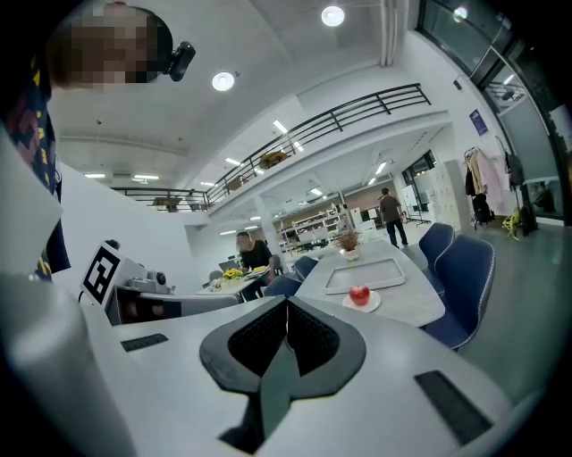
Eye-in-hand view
**between the surface at (x=231, y=118) and the surface at (x=408, y=274) which is further from camera**
Out of the surface at (x=231, y=118) and the surface at (x=408, y=274), the one further from the camera is the surface at (x=231, y=118).

**Would you say the surface at (x=399, y=292) lies more than 200 millimetres from where the camera is? Reply YES or NO.**
YES.

**What's the depth to the surface at (x=364, y=136)? Answer in millimetres.**
The surface at (x=364, y=136) is at a depth of 2311 millimetres.

**Please determine whether the surface at (x=364, y=261) is closer to the camera than the surface at (x=354, y=292). Reply YES or NO.**
NO.

**The surface at (x=182, y=162) is how far from the camera? Answer in millimetres.**
Measured from the camera, the surface at (x=182, y=162) is 4673 millimetres away.

